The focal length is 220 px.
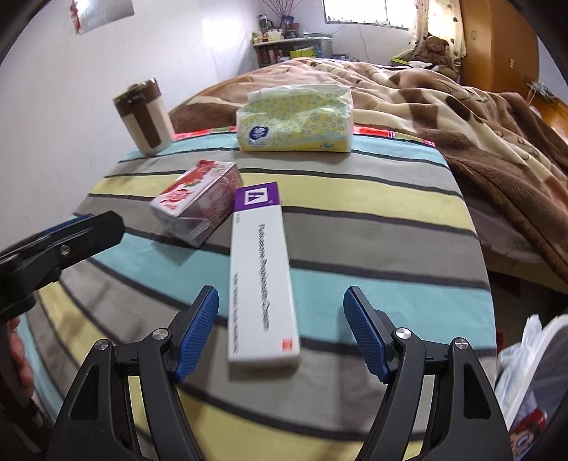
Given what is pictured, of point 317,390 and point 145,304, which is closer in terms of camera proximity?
point 317,390

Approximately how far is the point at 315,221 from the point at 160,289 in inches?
5.24

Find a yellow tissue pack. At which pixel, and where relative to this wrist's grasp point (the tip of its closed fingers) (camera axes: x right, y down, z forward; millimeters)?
(296, 120), offset (19, -166, 92)

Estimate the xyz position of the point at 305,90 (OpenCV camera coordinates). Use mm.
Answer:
(31, -171, 217)

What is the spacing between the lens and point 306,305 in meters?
0.128

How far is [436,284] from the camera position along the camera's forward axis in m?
0.118

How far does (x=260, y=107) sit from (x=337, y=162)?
0.396ft

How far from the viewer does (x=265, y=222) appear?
0.484 feet

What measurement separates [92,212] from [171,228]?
22.5 cm

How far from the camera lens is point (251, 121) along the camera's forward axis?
237 mm

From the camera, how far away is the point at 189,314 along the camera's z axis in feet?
0.296

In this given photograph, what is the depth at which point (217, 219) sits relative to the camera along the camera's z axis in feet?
0.575

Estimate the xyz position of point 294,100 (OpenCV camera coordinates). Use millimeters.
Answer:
(19, -160, 223)

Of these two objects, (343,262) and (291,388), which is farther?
(343,262)

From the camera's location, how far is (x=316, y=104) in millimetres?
215

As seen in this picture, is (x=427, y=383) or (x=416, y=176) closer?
(x=427, y=383)

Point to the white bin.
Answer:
[525, 386]

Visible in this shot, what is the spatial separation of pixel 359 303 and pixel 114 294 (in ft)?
0.642

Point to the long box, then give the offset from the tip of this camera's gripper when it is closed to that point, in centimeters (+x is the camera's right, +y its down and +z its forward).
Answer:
(261,279), offset (-1.1, -1.2, -1.0)

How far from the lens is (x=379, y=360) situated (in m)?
0.066
